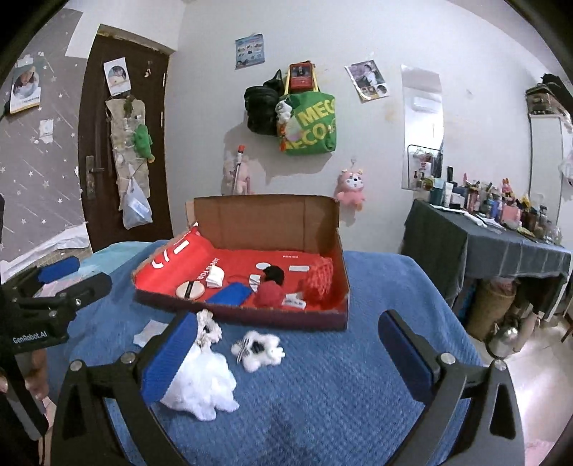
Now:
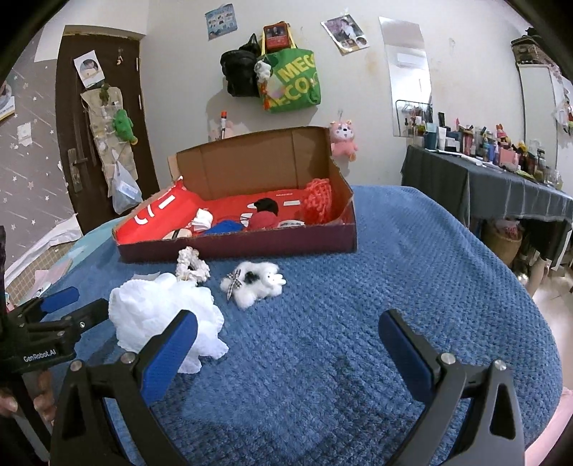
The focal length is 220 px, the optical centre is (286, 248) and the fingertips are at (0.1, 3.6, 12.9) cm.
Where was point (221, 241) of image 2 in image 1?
[233, 311]
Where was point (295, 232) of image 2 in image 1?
[297, 315]
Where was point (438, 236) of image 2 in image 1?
[421, 318]
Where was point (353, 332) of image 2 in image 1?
[331, 402]
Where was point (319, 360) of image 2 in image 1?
[303, 420]
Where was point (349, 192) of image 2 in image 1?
[347, 287]
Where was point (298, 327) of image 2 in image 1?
[291, 393]
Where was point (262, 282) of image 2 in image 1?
[266, 354]
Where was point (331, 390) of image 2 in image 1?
[309, 440]
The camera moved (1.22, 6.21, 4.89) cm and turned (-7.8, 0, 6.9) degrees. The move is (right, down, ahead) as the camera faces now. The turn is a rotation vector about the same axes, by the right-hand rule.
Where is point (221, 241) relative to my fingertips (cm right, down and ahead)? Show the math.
In image 1: (233, 311)
Lens distortion: too large to triangulate
Estimated depth ≈ 24.7 cm
Right of the camera ≈ -7.6 cm
Down from the camera ≈ -0.9 cm
Offset = (right, down, depth) - fingertips = (-7.6, -0.9, 24.7) - (0.1, 3.6, 12.9) = (-7.7, -4.5, 11.8) cm
If I closed now, would that point be between the fingertips? no
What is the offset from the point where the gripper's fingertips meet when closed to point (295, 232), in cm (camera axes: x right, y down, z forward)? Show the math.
In image 1: (297, 315)
Lens distortion: small
Corrected for the turn = (297, 315) rotated by (7.8, 0, -6.9) degrees = (303, 282)
Parallax in y = 282 - 232 = 50 px
Pixels from centre = 282 - 248 = 34 px
Depth = (focal length × move down - pixels from centre × move ahead) / parallax = (220 × 6.21 - 34 × 4.89) / 50 = (1366.2 - 166.26) / 50 = 1199.94 / 50 = 24.0 cm
Right of the camera = (x - centre x) × depth / focal length = (295 - 286) × 24.0 / 220 = 1.0 cm
Down from the camera = (y - centre y) × depth / focal length = (232 - 248) × 24.0 / 220 = -1.7 cm
Offset = (right, down, depth) - fingertips = (1.0, -1.7, 24.0) - (0.1, 3.6, 12.9) = (0.9, -5.3, 11.1) cm
If I closed now, would that point be between the fingertips? no
